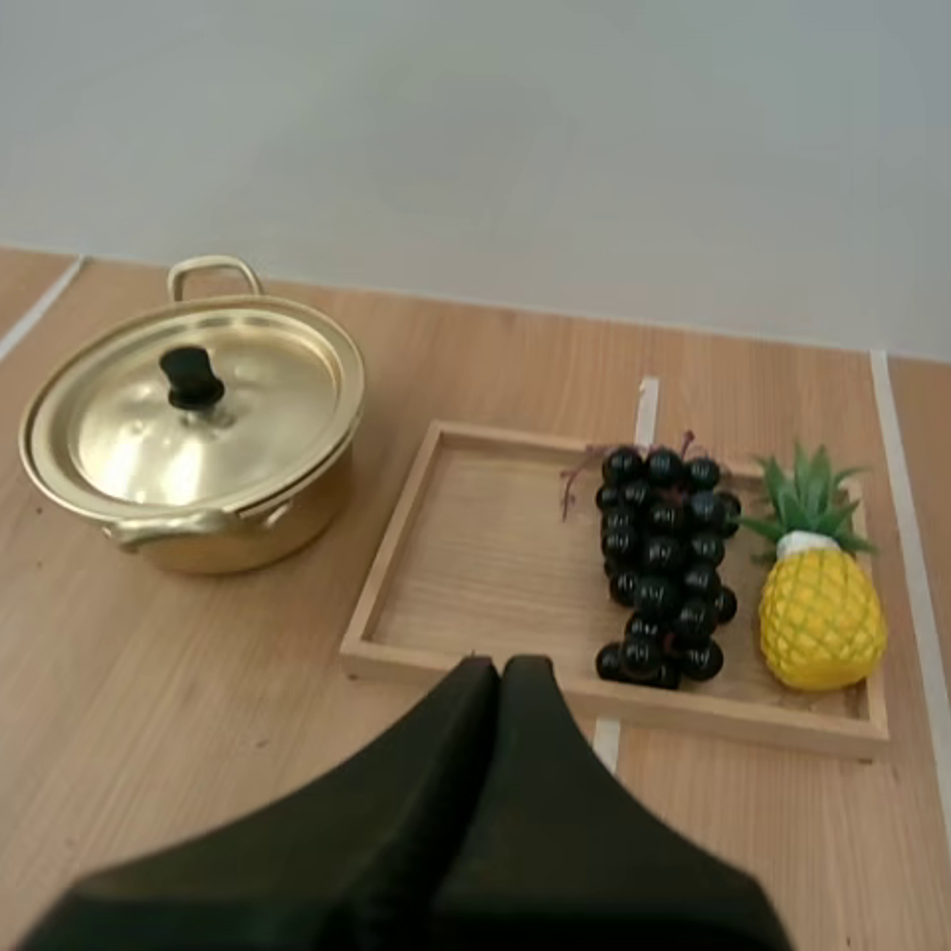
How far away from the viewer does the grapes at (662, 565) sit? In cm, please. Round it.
37 centimeters, roughly.
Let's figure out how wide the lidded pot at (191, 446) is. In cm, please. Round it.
I'd say 17 centimeters.
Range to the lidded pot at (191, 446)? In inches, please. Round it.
Roughly 15 inches from the viewpoint.
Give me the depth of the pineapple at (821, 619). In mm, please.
Depth: 344 millimeters.
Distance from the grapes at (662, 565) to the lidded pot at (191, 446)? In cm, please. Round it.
I'd say 24 centimeters.
